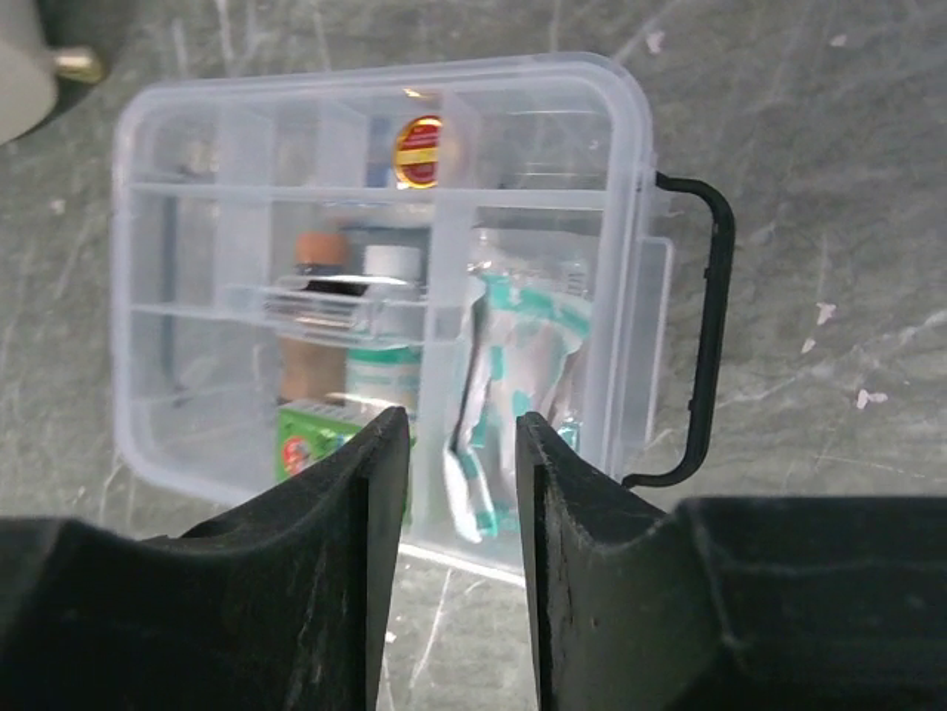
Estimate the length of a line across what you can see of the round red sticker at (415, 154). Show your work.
Actual size: about 2.3 cm
Endpoints: (413, 187), (419, 118)
Size in the image = sqrt((419 - 413)^2 + (187 - 118)^2) = 69 px
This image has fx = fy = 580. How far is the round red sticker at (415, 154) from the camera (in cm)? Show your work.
Depth = focal length * actual size / size in the image = 580 * 2.3 / 69 = 19.3 cm
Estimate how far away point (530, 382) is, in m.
0.178
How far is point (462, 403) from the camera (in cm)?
18.7
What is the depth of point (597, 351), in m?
0.169
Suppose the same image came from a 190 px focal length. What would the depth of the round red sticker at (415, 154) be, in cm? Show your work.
Depth = focal length * actual size / size in the image = 190 * 2.3 / 69 = 6.3 cm
